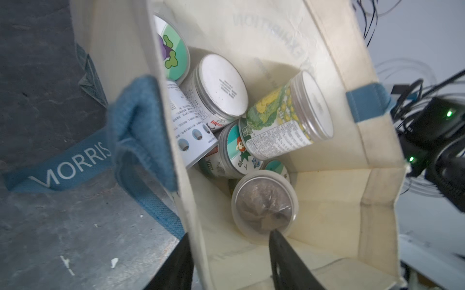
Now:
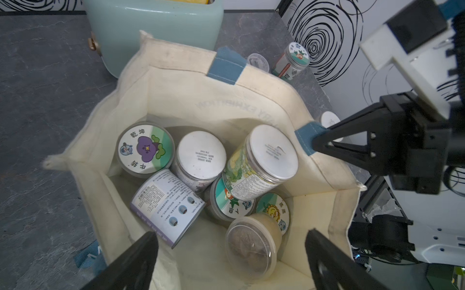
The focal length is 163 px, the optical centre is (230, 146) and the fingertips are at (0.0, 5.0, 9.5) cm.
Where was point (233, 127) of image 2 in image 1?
[262, 72]
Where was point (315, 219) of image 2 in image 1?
[335, 193]
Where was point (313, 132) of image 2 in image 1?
[373, 96]
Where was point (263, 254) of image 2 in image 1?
[285, 214]
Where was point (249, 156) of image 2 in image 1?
[296, 97]
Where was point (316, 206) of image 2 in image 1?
[338, 182]
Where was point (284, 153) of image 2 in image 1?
[323, 112]
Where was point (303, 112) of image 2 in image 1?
[366, 71]
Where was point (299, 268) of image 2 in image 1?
[309, 241]
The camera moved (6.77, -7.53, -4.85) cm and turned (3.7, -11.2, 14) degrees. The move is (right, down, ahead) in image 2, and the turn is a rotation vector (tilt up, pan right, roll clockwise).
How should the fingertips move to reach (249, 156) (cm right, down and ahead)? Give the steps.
Match in image 1: (296, 97)
Lens distortion: small
With the camera's turn undone = (296, 97) rotated by (-3.7, 11.2, -14) degrees = (320, 85)
Parallax in x = 320 - 249 = 71 px
Pixels from centre = 320 - 230 = 90 px
Depth = (focal length · move right - pixels from centre · move ahead) / parallax = (163 · 6.77 - 90 · (-4.85)) / 71 = (1103.51 - (-436.5)) / 71 = 1540.01 / 71 = 21.7 cm
Right of the camera = (x - centre x) · depth / focal length = (249 - 230) · 21.7 / 163 = 2.5 cm
Down from the camera = (y - centre y) · depth / focal length = (156 - 146) · 21.7 / 163 = 1.3 cm
From the fingertips = (right, down, depth) - fingertips = (2.5, 1.3, 21.7) - (0.0, 5.0, 9.5) = (2.5, -3.7, 12.2) cm
If I closed now, would that point be between the fingertips? no
